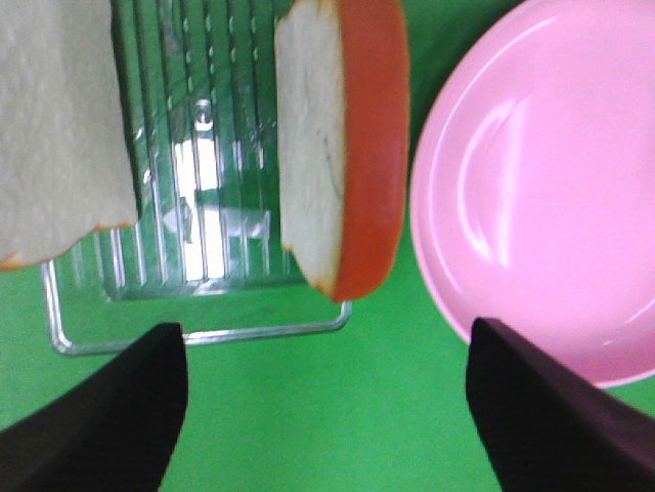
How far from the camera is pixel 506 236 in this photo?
11.13 inches

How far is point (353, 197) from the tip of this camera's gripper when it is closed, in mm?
42

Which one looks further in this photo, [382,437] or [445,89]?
[382,437]

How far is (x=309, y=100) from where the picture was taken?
17.6 cm

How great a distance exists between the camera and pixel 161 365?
4.01 inches

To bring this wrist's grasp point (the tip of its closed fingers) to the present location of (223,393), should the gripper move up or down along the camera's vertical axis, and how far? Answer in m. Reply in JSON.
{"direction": "down", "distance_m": 0.065}

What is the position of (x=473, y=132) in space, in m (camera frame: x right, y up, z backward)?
(0.076, 0.047, -0.262)

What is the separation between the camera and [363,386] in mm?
299

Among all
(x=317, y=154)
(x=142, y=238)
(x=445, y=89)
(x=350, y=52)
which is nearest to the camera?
(x=350, y=52)

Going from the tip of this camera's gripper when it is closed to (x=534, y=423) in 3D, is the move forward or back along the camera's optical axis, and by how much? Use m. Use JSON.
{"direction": "back", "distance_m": 0.032}

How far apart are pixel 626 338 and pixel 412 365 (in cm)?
12.3

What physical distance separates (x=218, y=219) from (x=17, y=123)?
11.4 centimetres

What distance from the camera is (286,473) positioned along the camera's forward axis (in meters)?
0.30

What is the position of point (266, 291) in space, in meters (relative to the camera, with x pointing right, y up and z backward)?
(-0.033, -0.038, -0.281)

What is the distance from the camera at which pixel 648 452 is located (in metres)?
0.07

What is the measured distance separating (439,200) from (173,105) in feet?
0.47

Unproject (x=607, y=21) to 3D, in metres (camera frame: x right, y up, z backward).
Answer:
(0.142, 0.102, -0.256)

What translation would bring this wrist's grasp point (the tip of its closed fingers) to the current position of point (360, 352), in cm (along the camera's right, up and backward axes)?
(2.1, -4.3, -17.3)

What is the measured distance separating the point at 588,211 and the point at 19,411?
334 mm

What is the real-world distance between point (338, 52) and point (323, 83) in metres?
0.02

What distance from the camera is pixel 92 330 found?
275mm

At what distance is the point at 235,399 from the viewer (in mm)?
292

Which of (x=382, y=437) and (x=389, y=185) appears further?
(x=382, y=437)

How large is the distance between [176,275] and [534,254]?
0.654ft

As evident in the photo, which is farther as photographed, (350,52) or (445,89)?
(445,89)

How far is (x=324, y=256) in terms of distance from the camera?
162 mm

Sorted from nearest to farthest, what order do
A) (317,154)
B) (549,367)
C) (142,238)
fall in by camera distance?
(549,367)
(317,154)
(142,238)
